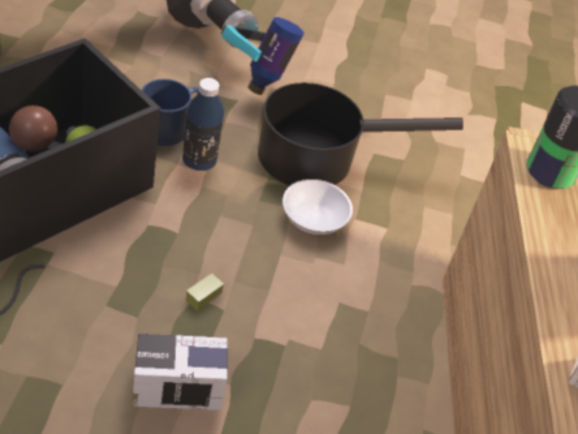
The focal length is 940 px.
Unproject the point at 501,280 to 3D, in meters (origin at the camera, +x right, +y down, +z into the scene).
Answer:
(0.265, 0.079, 1.175)

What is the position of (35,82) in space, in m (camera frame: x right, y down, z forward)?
(-0.396, -0.209, 1.451)

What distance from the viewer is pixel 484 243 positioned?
127.4 centimetres

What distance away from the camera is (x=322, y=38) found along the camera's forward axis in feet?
6.133

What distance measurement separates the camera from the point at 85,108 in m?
1.557

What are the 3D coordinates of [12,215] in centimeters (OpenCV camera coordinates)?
(-38.8, -0.2, 131.5)

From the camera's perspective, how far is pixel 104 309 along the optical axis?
1.336m

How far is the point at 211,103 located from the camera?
4.813 feet

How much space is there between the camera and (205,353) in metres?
1.224

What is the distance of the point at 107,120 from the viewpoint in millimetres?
1515

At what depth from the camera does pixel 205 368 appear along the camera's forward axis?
1.209m

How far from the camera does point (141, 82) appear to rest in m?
1.686

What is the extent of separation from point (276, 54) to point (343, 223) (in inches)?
12.85
